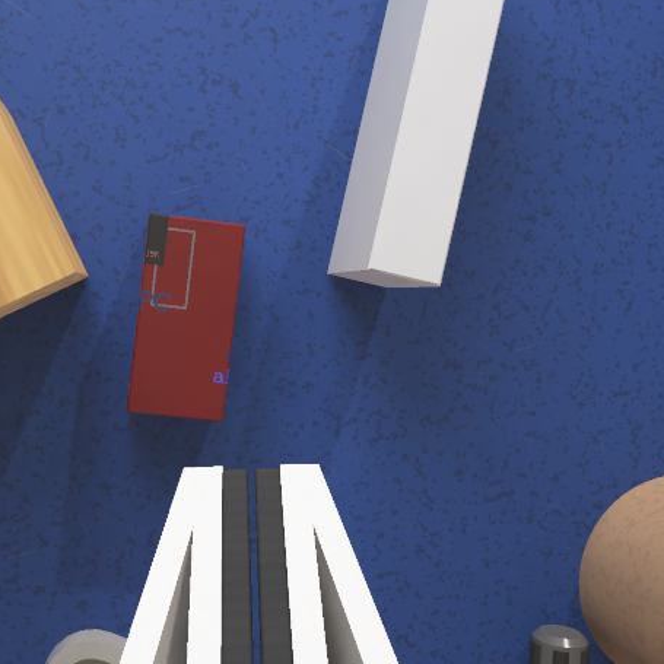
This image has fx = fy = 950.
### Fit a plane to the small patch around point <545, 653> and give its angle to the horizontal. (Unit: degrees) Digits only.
52

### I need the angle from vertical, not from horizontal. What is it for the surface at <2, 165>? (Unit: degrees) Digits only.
90

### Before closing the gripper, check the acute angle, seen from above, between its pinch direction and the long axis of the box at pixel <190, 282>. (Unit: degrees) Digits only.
81

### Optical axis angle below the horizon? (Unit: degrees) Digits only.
78

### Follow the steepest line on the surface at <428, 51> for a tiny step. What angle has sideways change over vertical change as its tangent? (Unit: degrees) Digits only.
90

